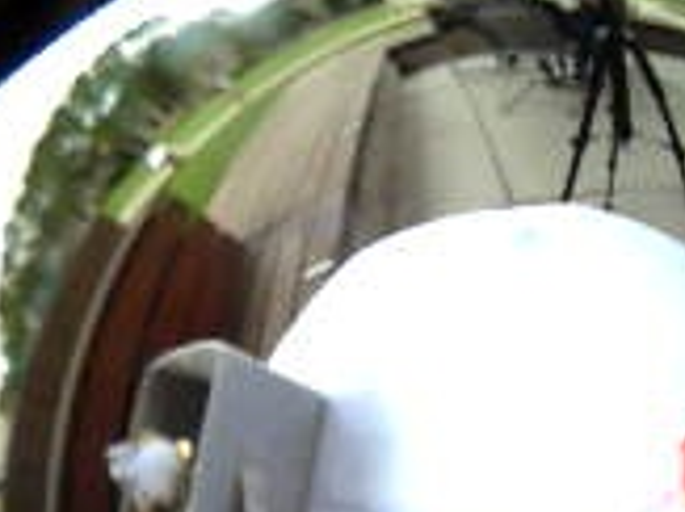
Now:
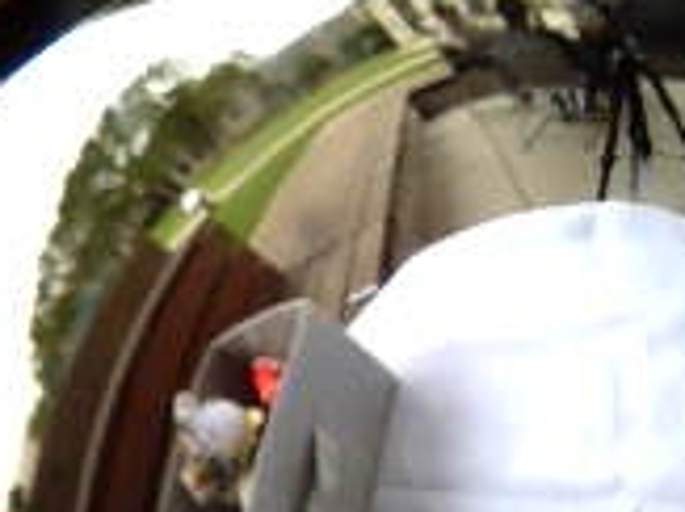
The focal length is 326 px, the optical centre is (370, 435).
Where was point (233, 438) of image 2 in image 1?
[171, 473]
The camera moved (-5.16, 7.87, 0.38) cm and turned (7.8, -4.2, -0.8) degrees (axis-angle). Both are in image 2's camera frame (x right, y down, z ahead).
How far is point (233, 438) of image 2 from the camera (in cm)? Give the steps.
Match in image 1: (171, 473)
Lens distortion: too large to triangulate
Estimated depth ~ 31.9 cm
